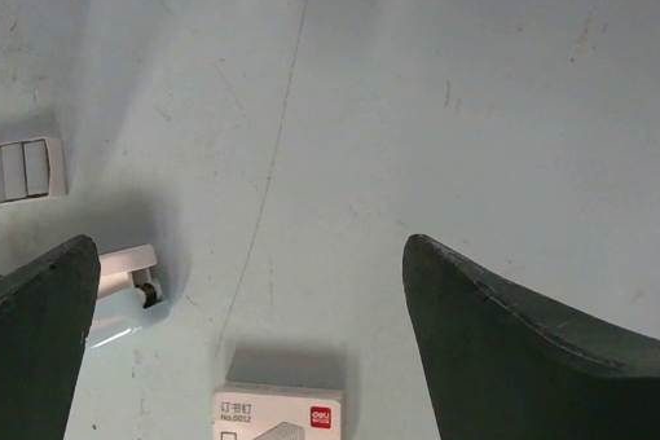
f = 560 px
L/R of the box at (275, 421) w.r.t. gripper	right
